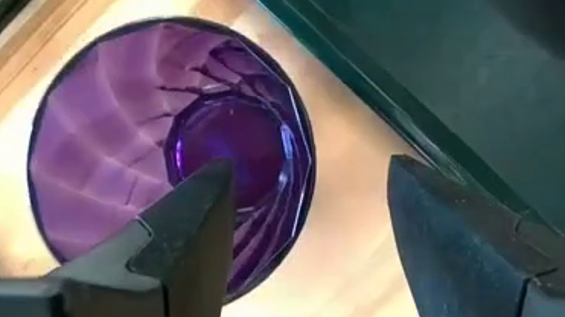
### Is the tool tip left of the tray near <393, 76>? Write 1 for yes and 0 for no.
1

### How far to the side of the end effector does the purple cup near <169, 159> lie, in millimeters?
Left 42 mm

### what's the forward distance to the tray near <393, 76> from the fingertips along the approach axis
(Unit: millimeters)
~143 mm

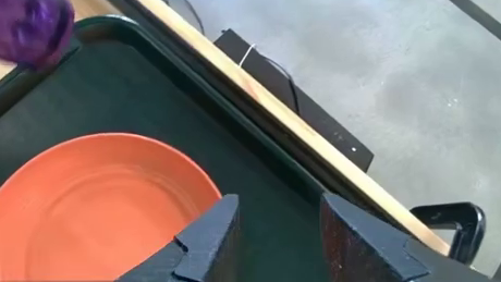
### Is the tool tip left of the plate near <102, 212>? Write 1 for yes and 0 for no.
0

### what's the forward distance to the plate near <102, 212> from the fingertips along the approach axis
(Unit: millimeters)
~227 mm

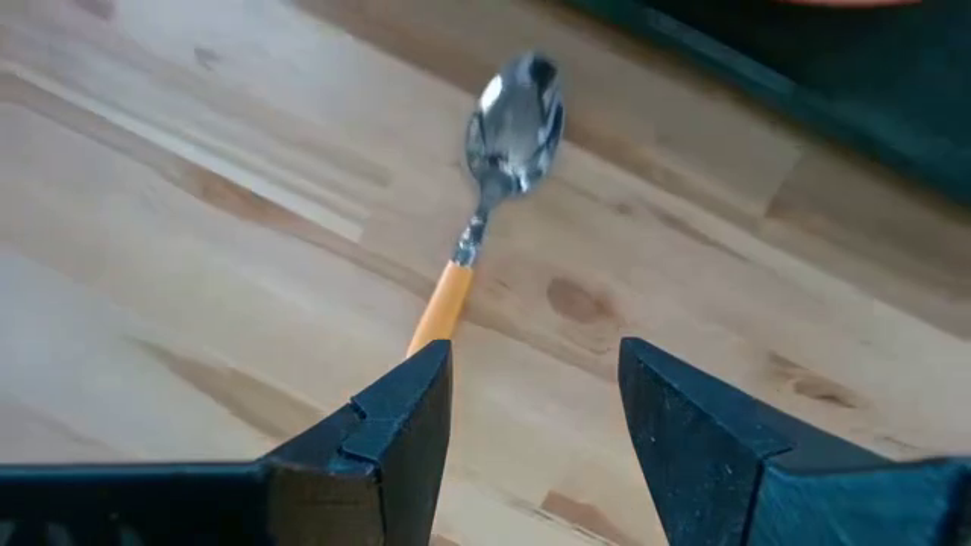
### Is the tool tip left of the spoon near <489, 193>? Write 1 for yes and 0 for no.
0

### what's the forward distance to the spoon near <489, 193> from the fingertips along the approach axis
(Unit: millimeters)
~137 mm

